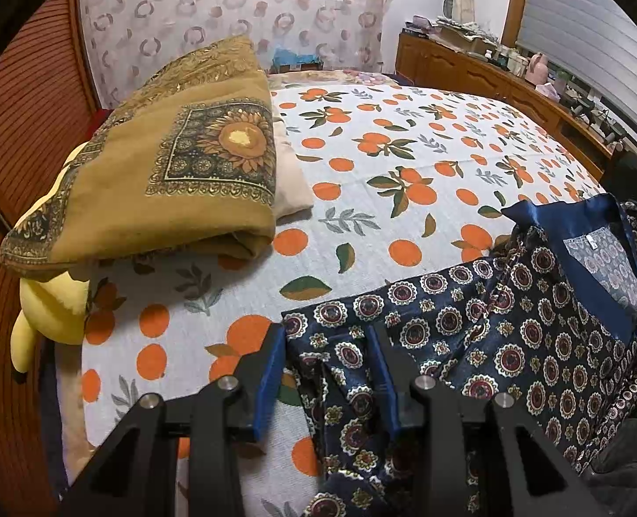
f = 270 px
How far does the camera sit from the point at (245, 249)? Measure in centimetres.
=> 14.4
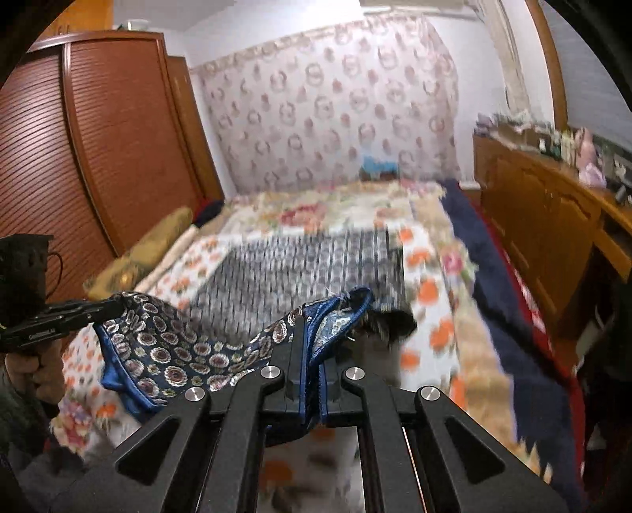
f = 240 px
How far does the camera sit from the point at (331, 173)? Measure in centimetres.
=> 211.5
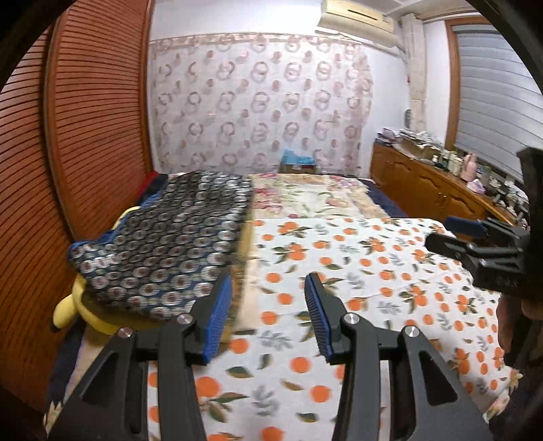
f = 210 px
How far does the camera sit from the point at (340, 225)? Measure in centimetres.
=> 41.8
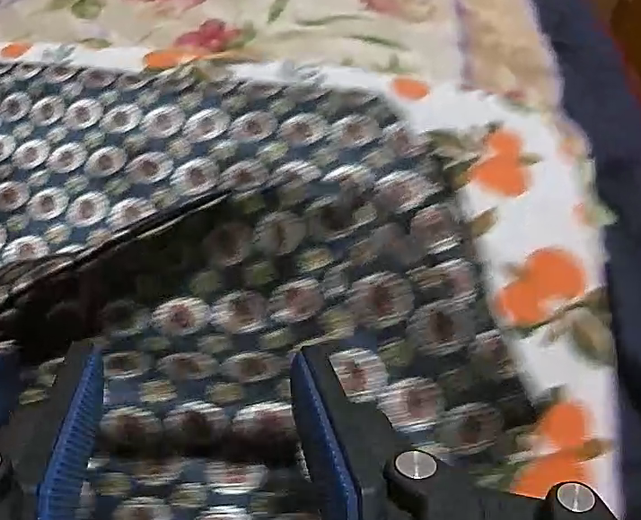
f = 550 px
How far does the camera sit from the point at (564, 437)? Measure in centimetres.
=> 17.6
